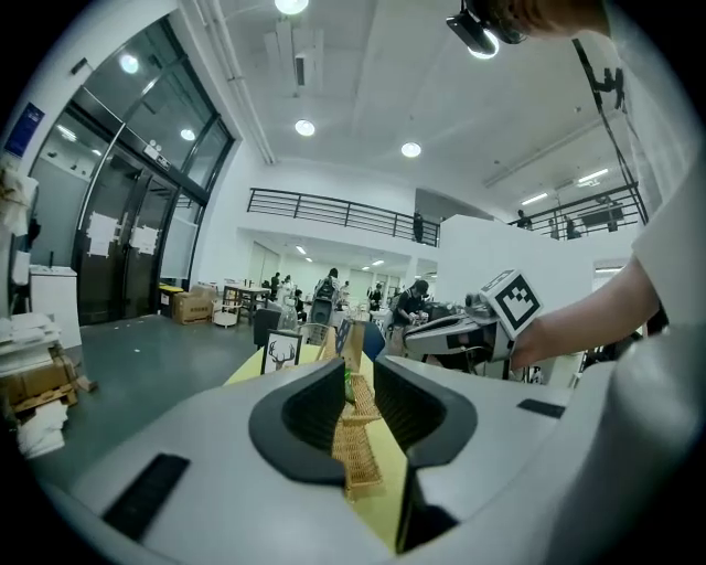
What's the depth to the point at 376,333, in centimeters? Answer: 165.1 cm, roughly.
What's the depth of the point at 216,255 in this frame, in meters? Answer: Approximately 3.343 m.
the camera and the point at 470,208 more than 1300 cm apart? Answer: no
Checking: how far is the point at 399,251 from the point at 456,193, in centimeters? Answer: approx 313.1 cm
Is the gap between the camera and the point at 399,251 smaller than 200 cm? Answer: no
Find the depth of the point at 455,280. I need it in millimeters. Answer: It's about 3938 mm away.
